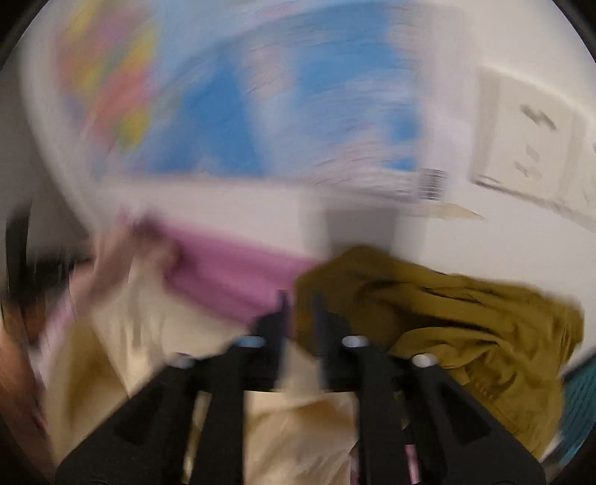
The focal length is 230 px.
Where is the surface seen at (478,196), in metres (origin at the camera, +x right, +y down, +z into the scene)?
(0.127, -0.036, 0.122)

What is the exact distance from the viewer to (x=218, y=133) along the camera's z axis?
0.184 metres

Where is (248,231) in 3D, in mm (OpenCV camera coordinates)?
(-63, -20, 281)

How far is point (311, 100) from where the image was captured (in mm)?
132

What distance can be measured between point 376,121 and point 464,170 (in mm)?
68

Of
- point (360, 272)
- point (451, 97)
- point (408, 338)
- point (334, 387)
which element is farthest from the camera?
point (360, 272)

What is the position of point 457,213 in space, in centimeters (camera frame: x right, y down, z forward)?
(11.8, -2.6, 14.0)

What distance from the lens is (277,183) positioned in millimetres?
201

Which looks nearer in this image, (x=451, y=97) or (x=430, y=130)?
(x=451, y=97)

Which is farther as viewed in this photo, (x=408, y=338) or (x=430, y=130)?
(x=408, y=338)

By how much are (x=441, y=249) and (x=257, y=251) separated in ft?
0.706

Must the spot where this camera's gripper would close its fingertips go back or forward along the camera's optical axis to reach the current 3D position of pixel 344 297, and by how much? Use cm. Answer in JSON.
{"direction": "forward", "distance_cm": 7.2}

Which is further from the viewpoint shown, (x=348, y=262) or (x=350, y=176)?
(x=348, y=262)

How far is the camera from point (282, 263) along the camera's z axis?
0.911ft

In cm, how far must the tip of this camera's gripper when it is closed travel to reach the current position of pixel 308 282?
9.0

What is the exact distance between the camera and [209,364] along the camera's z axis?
0.068 m

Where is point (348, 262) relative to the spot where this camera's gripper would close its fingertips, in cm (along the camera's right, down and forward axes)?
(4.5, -2.3, 7.9)

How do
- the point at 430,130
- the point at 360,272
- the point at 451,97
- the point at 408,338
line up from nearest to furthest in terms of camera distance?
the point at 451,97, the point at 430,130, the point at 408,338, the point at 360,272

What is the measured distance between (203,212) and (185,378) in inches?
10.63

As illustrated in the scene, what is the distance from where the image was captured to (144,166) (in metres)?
0.276

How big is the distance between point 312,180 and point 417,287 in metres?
0.126

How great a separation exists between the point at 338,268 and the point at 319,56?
0.576 ft

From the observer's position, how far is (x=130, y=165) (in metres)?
0.290

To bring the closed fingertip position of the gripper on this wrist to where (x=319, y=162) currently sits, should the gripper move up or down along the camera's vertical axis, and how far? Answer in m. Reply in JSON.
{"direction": "up", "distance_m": 0.102}

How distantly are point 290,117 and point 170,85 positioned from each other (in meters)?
0.139

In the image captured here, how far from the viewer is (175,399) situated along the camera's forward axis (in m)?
0.048

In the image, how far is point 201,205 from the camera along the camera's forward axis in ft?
0.930
